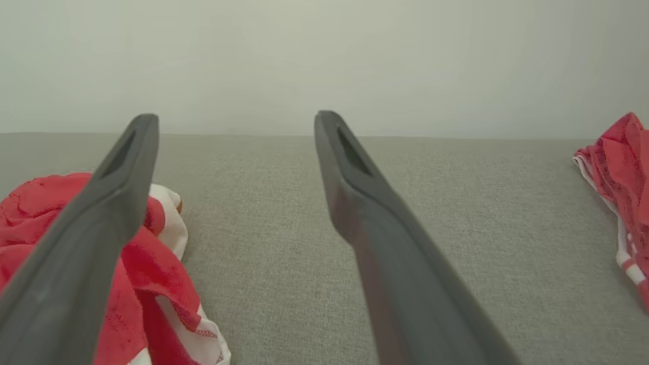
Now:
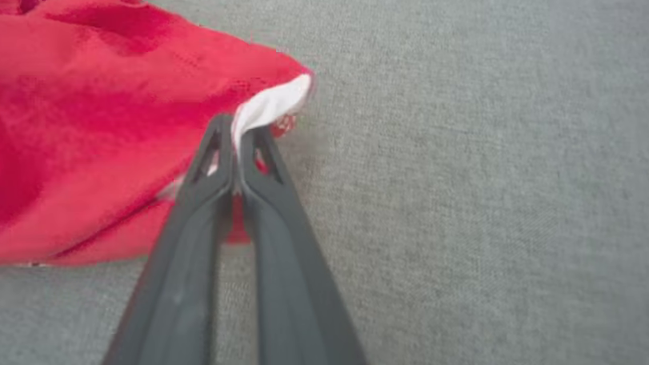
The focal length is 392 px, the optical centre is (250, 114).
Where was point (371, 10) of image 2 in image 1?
hidden
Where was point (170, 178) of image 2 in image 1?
out of view
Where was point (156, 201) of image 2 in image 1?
out of view
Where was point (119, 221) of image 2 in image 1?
out of view
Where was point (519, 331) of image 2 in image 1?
out of view
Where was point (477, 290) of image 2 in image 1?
out of view
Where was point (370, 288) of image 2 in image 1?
out of view
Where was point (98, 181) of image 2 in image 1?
out of view
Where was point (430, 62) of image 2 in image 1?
hidden
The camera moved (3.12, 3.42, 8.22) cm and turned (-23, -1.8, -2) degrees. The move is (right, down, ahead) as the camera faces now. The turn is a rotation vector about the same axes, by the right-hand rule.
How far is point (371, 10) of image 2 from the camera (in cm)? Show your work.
In image 1: hidden, so can't triangulate
Estimated depth ~ 22.3 cm
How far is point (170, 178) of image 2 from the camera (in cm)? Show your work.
In image 1: out of view, so can't triangulate
Estimated depth ~ 13.2 cm
